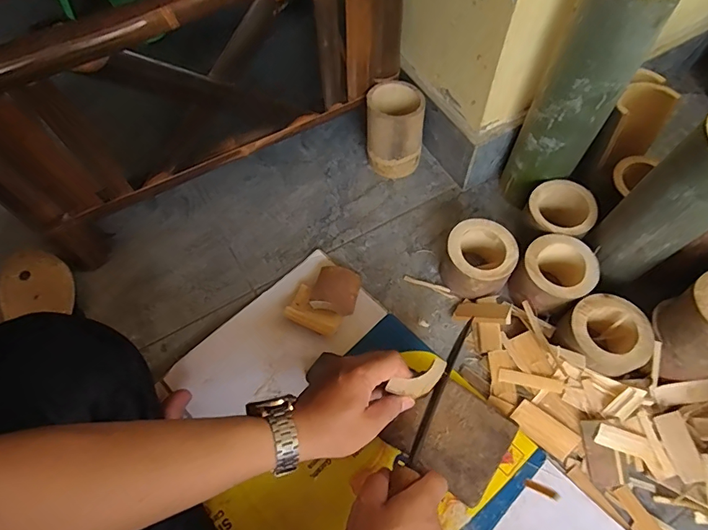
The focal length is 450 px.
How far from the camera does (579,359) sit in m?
0.531

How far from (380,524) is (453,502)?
16.6cm

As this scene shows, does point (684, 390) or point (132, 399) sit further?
point (684, 390)

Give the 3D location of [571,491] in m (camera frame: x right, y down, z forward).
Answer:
(0.248, 0.258, 0.511)

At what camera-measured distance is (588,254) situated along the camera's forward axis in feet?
1.904

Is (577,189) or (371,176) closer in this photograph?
(577,189)

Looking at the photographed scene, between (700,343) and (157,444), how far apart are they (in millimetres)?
532

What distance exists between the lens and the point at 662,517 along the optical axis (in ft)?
1.649

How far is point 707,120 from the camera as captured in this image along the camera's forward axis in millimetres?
414

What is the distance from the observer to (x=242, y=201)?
2.343 ft

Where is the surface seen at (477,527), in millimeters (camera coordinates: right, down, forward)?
(136, 290, 495)

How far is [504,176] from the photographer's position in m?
0.713

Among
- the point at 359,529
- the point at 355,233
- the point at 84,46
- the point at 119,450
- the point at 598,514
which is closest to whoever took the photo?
the point at 119,450

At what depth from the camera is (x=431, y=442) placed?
1.674 ft

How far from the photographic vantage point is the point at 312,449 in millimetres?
405

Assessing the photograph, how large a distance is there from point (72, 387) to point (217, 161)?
1.221 ft

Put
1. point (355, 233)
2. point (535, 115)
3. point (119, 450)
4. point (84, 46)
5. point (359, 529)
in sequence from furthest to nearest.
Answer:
point (355, 233)
point (535, 115)
point (84, 46)
point (359, 529)
point (119, 450)

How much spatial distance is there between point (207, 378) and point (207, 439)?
8.82 inches

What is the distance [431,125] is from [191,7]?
384 millimetres

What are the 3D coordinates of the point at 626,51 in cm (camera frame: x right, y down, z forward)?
(28.5, -22.4, 46.9)

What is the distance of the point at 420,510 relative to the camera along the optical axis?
0.397 meters

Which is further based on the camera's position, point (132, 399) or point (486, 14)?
point (486, 14)

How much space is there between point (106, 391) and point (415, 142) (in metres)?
0.522
